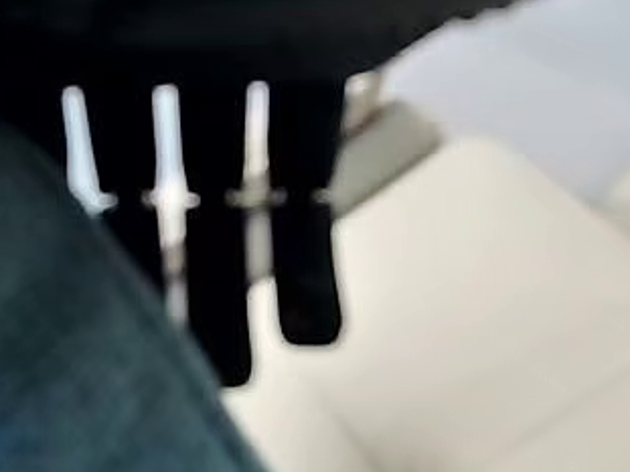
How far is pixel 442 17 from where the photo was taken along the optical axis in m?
0.067

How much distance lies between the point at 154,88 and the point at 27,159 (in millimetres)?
21

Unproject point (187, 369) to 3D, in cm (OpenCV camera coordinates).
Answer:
(-1.5, 1.6, 7.1)

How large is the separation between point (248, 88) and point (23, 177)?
0.115ft

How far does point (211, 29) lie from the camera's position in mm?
64

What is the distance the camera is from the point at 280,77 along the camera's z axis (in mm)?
77

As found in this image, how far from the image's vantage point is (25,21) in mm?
58

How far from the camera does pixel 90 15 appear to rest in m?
0.058

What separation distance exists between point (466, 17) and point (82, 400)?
5.8 cm

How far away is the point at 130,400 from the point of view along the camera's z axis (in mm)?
67

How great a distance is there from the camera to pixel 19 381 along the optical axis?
5.9 centimetres

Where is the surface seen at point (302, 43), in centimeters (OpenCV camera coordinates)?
(-0.1, -2.2, 6.9)

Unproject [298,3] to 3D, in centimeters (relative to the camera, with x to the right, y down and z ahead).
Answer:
(-0.2, -2.4, 6.2)

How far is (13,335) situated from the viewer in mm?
60

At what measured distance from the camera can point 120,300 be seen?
0.230 ft
